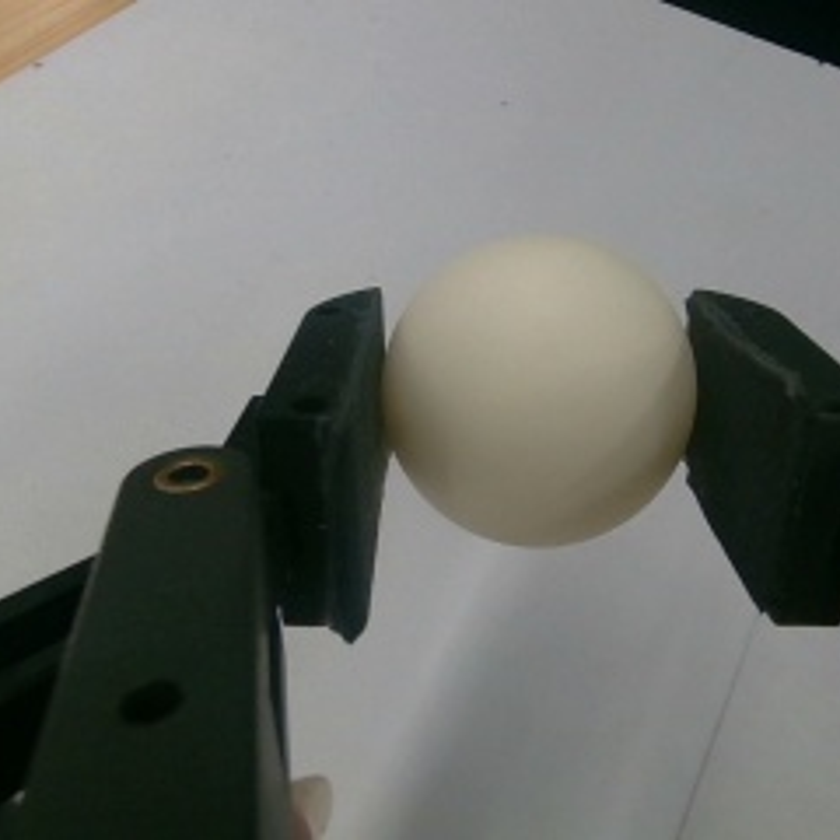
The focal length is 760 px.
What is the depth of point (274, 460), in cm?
7.6
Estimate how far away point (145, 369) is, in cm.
20.7
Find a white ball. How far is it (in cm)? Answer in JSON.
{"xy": [540, 379], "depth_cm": 8.2}
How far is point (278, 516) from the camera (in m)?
0.077
